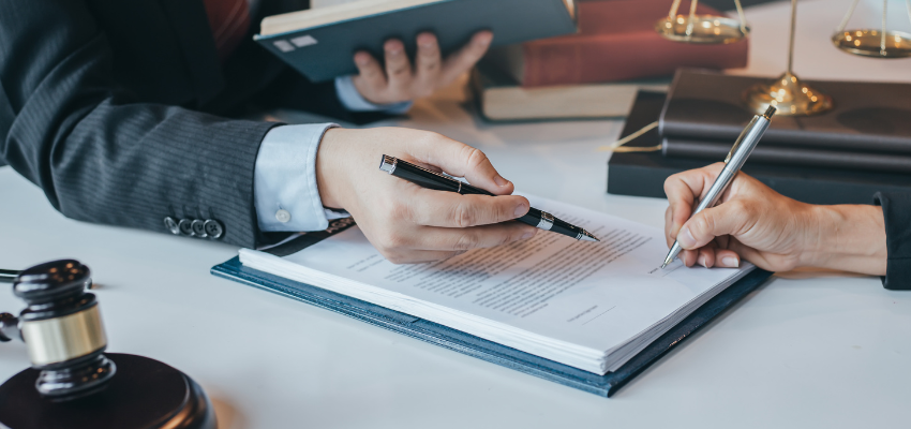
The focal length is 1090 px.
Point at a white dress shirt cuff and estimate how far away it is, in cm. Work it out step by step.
Position in the image: (289, 180)
Edge pixels: (289, 231), (290, 126)
Size in pixels = sqrt((290 - 289)^2 + (231 - 126)^2) = 105 px
Actual size ≈ 6.7 cm
Depth = focal length * actual size / size in pixels = 1090 * 6.7 / 105 = 69.6 cm
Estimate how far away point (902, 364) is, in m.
0.595
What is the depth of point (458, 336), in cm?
60.1
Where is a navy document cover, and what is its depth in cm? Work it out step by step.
Position in the image: (517, 295)
Edge pixels: (212, 269), (757, 286)
Size in pixels = sqrt((757 - 212)^2 + (286 - 269)^2) = 545 px
Actual size ≈ 31.4 cm
Depth = focal length * actual size / size in pixels = 1090 * 31.4 / 545 = 62.8 cm
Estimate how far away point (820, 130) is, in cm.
76.3
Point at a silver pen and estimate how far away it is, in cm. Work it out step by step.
Position in the image: (730, 168)
Edge pixels: (661, 267), (771, 106)
Size in pixels = sqrt((771 - 661)^2 + (267 - 106)^2) = 195 px
Actual size ≈ 11.7 cm
Depth = focal length * actual size / size in pixels = 1090 * 11.7 / 195 = 65.4 cm
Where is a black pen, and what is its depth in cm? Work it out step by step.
Position in the image: (467, 189)
Edge pixels: (382, 161), (598, 240)
Size in pixels = sqrt((598 - 382)^2 + (240 - 161)^2) = 230 px
Actual size ≈ 13.3 cm
Depth = focal length * actual size / size in pixels = 1090 * 13.3 / 230 = 63.0 cm
